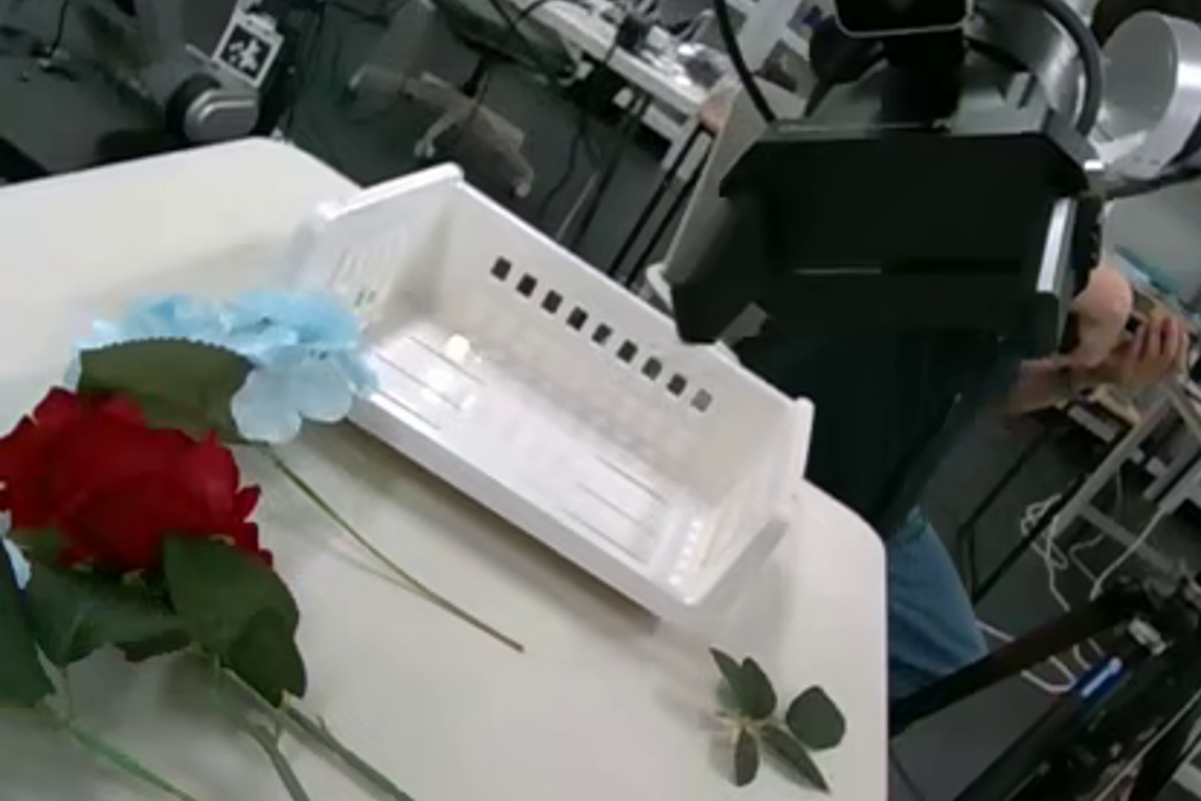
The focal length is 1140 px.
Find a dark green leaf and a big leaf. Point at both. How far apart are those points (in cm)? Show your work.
Dark green leaf: at (813, 718), depth ≈ 78.9 cm
Big leaf: at (245, 616), depth ≈ 48.5 cm
Gap in the image plane ≈ 29.1 cm
Depth gap = 78.9 - 48.5 = 30.4 cm
Straight-line distance = √(gap in the image plane² + depth gap²) = √(29.1² + 30.4²) = 42.1 cm
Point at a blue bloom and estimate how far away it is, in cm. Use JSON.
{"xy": [297, 358], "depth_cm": 60.5}
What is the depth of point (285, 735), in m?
0.53
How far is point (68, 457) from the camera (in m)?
0.50
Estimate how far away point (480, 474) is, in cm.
74.3
